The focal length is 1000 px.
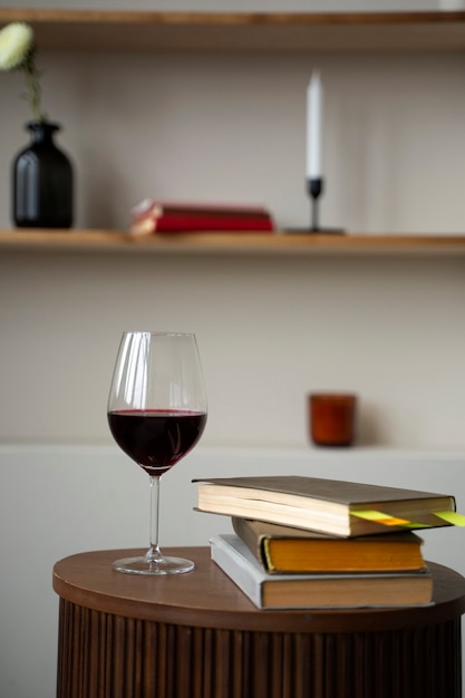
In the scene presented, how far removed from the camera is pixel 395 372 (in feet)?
7.75

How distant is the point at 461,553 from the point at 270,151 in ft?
3.36

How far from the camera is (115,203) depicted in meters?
2.38

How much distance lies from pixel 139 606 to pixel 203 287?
148 centimetres

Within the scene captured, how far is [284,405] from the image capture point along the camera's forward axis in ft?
7.75

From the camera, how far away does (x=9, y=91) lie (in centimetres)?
238

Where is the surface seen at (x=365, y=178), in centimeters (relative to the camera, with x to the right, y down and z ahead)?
(32, -41, 238)

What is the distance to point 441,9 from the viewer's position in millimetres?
2309

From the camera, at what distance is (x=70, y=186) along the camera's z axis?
7.27ft

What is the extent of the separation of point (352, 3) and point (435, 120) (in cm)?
34

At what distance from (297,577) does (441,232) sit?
62.6 inches

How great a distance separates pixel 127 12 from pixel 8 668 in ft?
4.71

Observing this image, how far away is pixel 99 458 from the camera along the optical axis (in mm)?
2146

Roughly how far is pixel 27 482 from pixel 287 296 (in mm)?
739

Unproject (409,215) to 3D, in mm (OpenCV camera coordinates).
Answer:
(423, -318, 2377)

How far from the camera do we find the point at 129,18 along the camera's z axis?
2107mm

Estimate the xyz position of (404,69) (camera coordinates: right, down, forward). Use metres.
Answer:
(0.41, -0.67, 2.38)

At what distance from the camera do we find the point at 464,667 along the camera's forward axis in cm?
209
